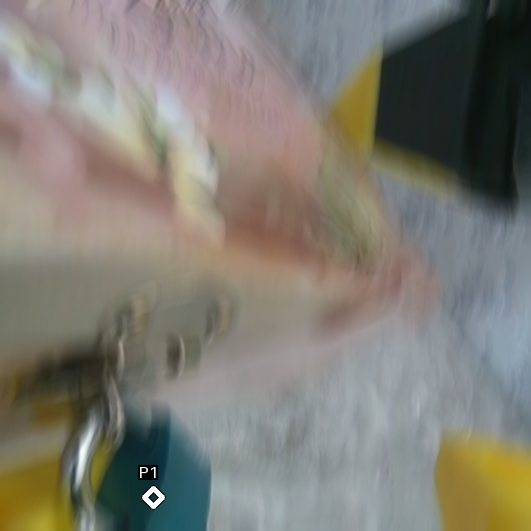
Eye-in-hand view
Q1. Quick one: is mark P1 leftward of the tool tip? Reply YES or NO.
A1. YES

